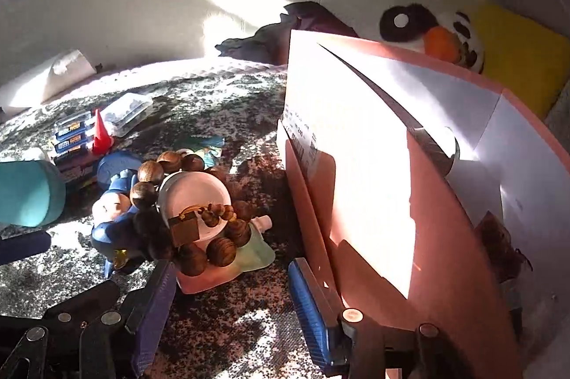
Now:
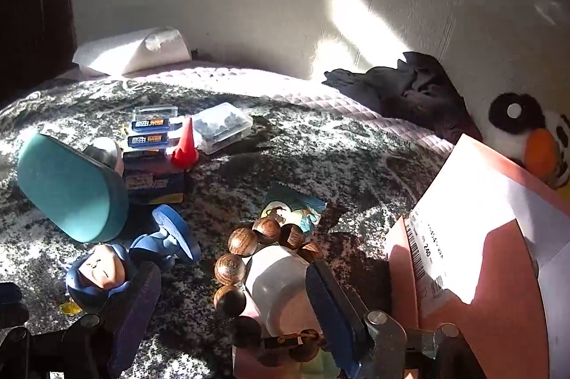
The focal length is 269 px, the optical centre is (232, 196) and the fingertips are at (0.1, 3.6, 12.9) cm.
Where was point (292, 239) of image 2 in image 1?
[194, 164]
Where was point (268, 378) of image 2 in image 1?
[210, 285]
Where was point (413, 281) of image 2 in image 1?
[296, 162]
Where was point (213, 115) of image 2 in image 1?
[119, 105]
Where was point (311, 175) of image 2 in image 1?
[210, 124]
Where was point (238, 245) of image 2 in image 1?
[145, 175]
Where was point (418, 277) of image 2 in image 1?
[301, 156]
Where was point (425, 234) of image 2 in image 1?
[295, 121]
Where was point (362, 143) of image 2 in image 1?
[255, 88]
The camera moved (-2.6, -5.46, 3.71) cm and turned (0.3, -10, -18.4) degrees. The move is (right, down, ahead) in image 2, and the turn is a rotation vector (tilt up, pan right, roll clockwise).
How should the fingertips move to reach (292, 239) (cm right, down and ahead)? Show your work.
Same point in image 1: (194, 164)
Lens distortion: small
With the camera's turn undone = (194, 164) rotated by (-0.3, 10, 18.4) degrees = (252, 163)
Disparity in y = 163 − 239 = -76 px
Pixels from centre = 163 − 196 = -33 px
Depth = (focal length × move down − pixels from centre × move ahead) / disparity = (269 × (-5.46) − (-33) × 3.71) / (-76) = (-1468.74 − (-122.43)) / (-76) = -1346.31 / (-76) = 17.7 cm
Right of the camera = (x − centre x) × depth / focal length = (292 − 232) × 17.7 / 269 = 3.9 cm
Down from the camera = (y − centre y) × depth / focal length = (239 − 196) × 17.7 / 269 = 2.8 cm
From the fingertips = (right, down, depth) − fingertips = (3.9, 2.8, 17.7) − (0.1, 3.6, 12.9) = (3.8, -0.8, 4.8) cm
Between the fingers? no
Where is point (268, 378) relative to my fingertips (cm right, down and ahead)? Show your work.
Same point in image 1: (210, 285)
Lens distortion: too large to triangulate
Depth ≈ 12.4 cm
Right of the camera ≈ 2.0 cm
Down from the camera ≈ 10.1 cm
From the fingertips = (right, down, depth) − fingertips = (2.0, 10.1, 12.4) − (0.1, 3.6, 12.9) = (1.9, 6.5, -0.5) cm
Between the fingers? no
